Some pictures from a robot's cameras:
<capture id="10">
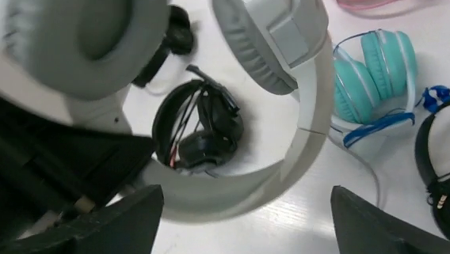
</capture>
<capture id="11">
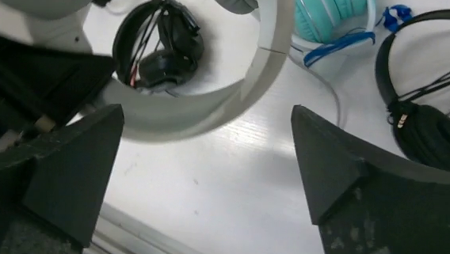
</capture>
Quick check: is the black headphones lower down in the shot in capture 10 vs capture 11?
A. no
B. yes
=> B
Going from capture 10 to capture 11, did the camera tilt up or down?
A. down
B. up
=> A
